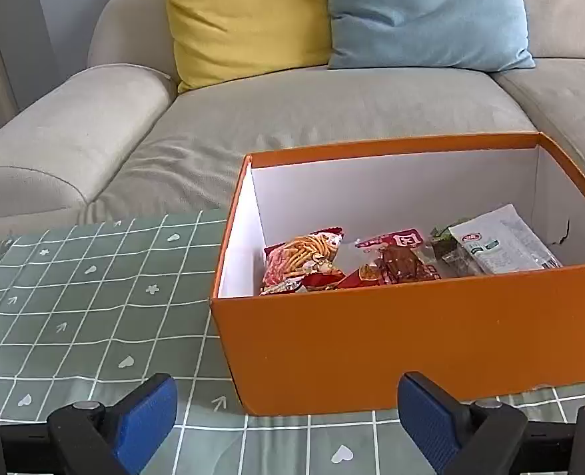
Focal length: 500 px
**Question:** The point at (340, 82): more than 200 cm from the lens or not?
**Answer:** No

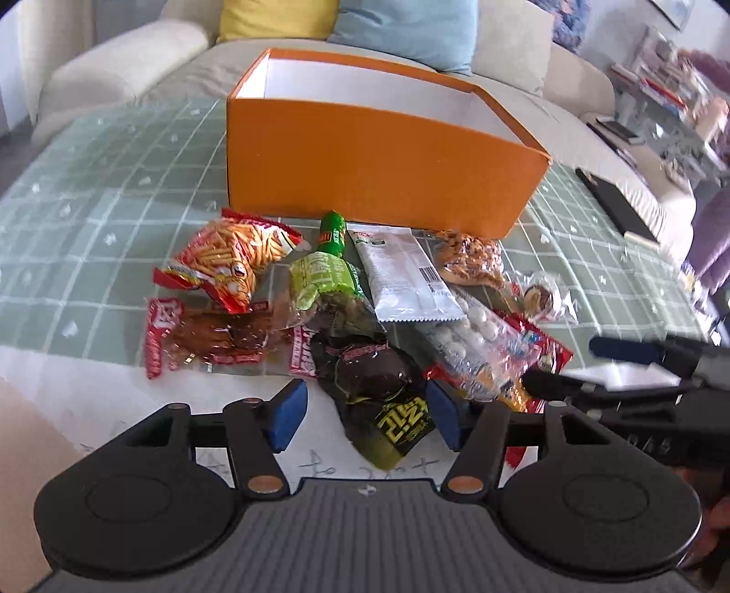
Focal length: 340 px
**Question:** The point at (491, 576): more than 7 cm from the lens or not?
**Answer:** No

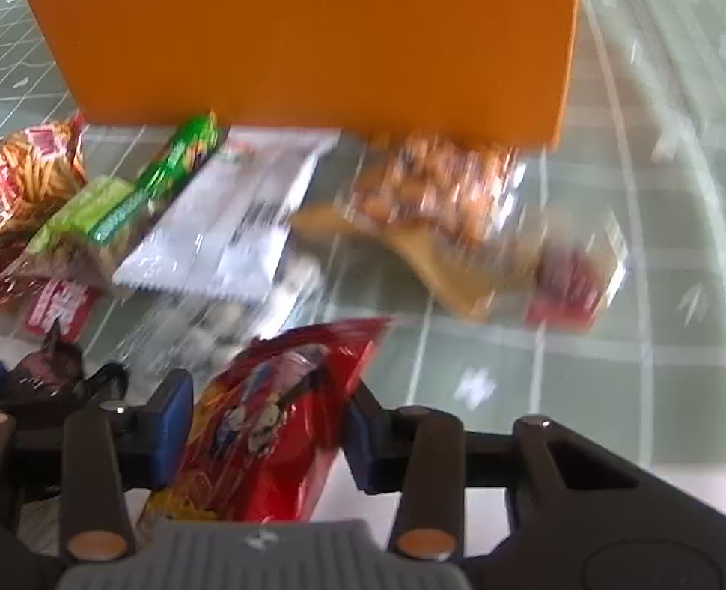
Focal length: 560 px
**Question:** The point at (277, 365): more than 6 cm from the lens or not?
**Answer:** Yes

